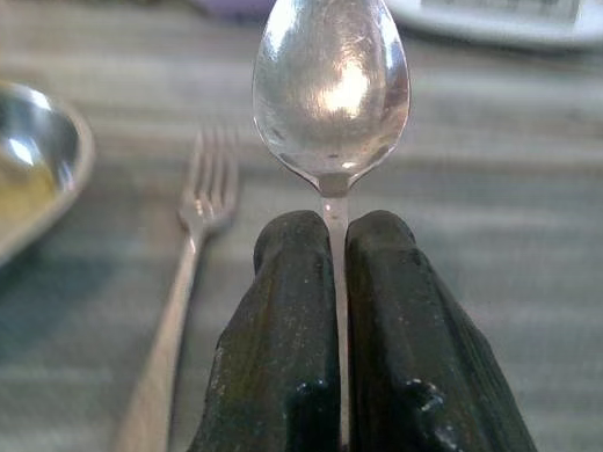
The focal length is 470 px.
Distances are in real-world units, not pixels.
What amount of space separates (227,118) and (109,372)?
0.168 meters

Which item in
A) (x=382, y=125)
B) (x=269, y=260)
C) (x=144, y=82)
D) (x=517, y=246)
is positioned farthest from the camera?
(x=144, y=82)

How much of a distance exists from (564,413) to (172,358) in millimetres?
120

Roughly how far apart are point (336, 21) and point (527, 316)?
12.4 cm

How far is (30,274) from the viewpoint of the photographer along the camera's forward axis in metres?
0.168

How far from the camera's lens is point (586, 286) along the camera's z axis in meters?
0.186

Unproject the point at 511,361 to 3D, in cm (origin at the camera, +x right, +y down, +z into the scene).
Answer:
(6.9, 4.4, 15.8)

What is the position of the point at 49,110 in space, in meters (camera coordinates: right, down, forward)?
(-0.114, -0.052, 0.205)

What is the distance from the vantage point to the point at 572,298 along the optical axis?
181 mm

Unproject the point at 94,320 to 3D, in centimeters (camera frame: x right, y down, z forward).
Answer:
(-7.0, 3.2, 15.6)

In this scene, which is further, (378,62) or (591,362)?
(591,362)

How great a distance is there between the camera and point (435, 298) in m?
0.069

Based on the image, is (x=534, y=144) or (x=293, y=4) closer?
(x=293, y=4)

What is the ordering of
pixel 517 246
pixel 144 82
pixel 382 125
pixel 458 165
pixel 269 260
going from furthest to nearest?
pixel 144 82 > pixel 458 165 > pixel 517 246 > pixel 382 125 > pixel 269 260

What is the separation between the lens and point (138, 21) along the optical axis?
1.294ft

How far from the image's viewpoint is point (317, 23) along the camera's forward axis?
121 millimetres

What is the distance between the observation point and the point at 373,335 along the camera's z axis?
6.6cm

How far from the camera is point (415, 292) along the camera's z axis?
2.72 inches

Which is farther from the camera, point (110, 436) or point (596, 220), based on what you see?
point (596, 220)

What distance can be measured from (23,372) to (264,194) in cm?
11.8

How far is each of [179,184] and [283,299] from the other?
161 millimetres

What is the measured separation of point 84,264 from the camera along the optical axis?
0.174m

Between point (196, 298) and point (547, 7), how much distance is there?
1.205 ft
